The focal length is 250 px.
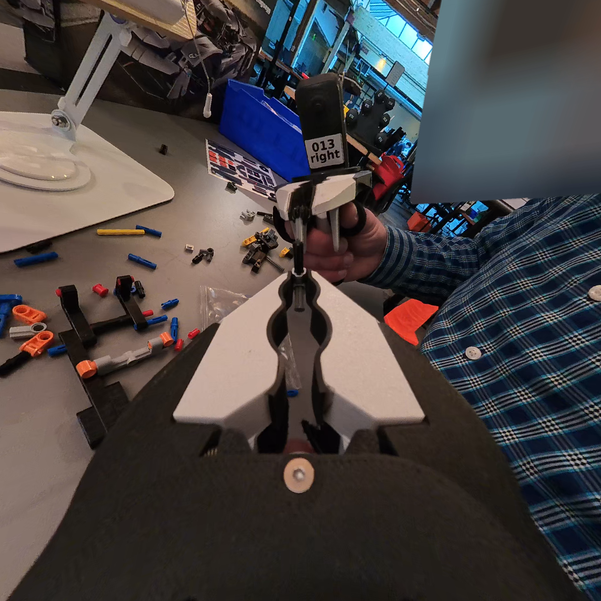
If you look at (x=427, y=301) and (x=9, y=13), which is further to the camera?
(x=9, y=13)

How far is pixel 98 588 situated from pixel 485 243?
1.520ft

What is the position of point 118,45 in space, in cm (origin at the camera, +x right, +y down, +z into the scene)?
(-16.9, -23.7, 23.4)

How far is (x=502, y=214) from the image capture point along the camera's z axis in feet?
1.801

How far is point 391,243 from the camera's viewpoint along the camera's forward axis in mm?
330

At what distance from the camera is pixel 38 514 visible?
0.118 m

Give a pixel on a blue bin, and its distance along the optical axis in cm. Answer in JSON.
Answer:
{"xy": [260, 130], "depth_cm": 55.6}

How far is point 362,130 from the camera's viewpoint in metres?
1.695

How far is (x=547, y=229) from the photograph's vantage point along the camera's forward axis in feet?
0.747

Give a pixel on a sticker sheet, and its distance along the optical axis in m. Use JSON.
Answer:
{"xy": [240, 166], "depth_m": 0.523}

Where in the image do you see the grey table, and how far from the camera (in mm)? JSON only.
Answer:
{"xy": [201, 201], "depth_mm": 361}

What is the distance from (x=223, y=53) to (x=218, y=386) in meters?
0.684

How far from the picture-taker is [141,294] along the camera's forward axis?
212mm

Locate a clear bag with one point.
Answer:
(221, 302)

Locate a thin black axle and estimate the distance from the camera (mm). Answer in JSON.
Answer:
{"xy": [297, 253], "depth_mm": 131}

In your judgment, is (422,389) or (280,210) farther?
(280,210)

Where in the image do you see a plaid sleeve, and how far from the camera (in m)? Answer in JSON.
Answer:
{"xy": [432, 258], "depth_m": 0.366}

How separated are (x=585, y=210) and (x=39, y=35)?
64.8cm

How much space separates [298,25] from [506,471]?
6.943 m

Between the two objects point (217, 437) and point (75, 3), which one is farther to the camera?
point (75, 3)

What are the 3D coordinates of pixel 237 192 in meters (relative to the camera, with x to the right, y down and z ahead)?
(-0.110, -0.189, 0.440)

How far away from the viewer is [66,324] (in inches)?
6.85

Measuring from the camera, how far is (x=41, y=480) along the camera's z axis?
0.409 ft
